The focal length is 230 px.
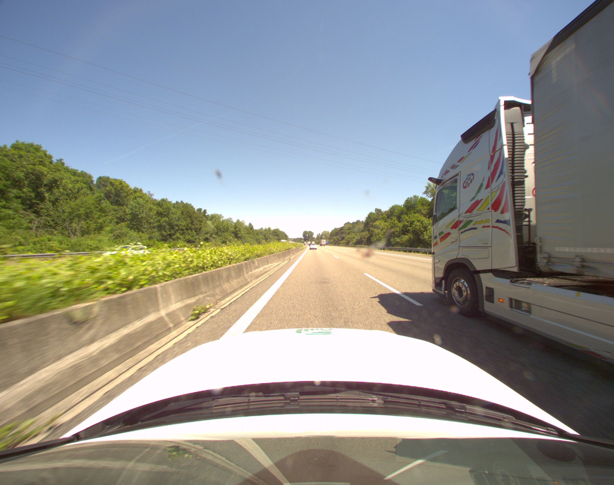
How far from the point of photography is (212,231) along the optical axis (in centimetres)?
6197

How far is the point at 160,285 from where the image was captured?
418 cm

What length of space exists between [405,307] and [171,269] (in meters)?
5.29

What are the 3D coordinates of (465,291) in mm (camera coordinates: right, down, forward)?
(3181, 1034, 4748)

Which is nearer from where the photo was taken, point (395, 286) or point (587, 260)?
point (587, 260)

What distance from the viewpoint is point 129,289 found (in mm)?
3678

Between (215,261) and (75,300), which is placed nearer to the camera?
(75,300)

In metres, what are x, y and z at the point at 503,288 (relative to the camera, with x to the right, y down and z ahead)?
(3.13, 0.77, 3.75)

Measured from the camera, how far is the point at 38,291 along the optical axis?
2.54 metres

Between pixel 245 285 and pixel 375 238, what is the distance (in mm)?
58876

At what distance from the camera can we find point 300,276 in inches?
433

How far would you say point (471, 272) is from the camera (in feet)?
14.5

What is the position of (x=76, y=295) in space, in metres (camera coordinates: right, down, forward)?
(-2.91, 0.66, 2.85)

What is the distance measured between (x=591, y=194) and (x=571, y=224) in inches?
15.6

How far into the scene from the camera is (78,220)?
111 feet

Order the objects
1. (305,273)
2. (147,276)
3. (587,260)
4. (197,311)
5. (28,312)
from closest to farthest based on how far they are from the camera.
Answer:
1. (28,312)
2. (587,260)
3. (147,276)
4. (197,311)
5. (305,273)

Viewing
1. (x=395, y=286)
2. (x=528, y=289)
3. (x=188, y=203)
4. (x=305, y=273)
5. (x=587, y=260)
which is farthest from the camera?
(x=188, y=203)

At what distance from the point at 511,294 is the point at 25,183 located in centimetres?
7261

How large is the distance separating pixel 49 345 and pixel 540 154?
620 cm

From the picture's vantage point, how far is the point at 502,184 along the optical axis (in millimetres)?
3712

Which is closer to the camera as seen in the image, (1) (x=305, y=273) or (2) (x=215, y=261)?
(2) (x=215, y=261)

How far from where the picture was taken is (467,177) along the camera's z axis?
4537 millimetres

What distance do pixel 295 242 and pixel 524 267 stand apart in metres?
38.1
